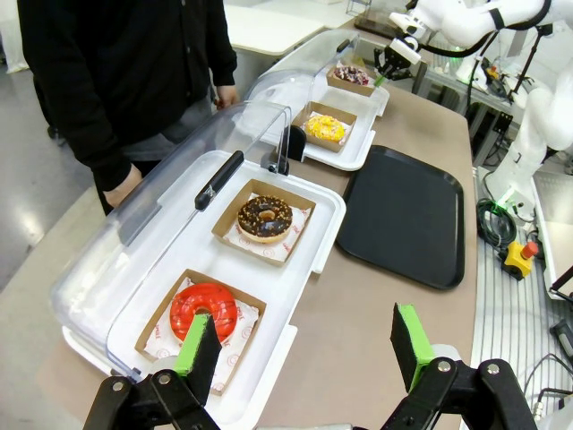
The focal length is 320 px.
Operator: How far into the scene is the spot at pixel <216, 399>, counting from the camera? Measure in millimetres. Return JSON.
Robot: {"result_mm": 368}
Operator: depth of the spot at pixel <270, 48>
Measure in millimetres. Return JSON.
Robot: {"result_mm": 1021}
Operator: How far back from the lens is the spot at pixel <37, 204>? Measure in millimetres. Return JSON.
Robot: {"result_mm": 1384}
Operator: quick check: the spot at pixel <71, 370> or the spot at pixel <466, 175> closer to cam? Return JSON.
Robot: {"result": "spot at pixel <71, 370>"}
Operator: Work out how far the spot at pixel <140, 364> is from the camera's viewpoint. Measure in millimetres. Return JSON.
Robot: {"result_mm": 377}
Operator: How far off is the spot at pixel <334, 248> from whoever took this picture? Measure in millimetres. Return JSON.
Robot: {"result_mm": 553}
